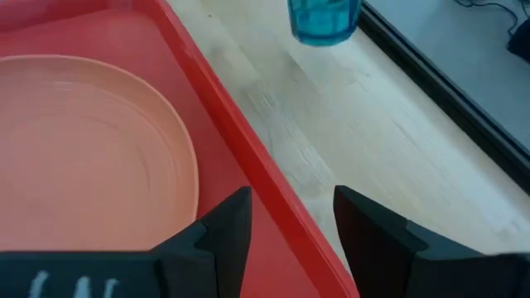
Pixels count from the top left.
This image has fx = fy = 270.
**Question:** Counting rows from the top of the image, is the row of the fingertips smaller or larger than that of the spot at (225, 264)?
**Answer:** smaller

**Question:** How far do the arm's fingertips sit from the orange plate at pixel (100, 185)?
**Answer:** about 16.6 cm

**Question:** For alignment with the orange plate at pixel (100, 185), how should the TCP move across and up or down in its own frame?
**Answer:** left: 13.7 cm / down: 4.0 cm

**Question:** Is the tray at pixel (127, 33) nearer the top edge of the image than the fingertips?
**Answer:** yes

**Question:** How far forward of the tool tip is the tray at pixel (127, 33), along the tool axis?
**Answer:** about 21.8 cm

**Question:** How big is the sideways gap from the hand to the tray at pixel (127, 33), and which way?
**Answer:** left: 16.0 cm

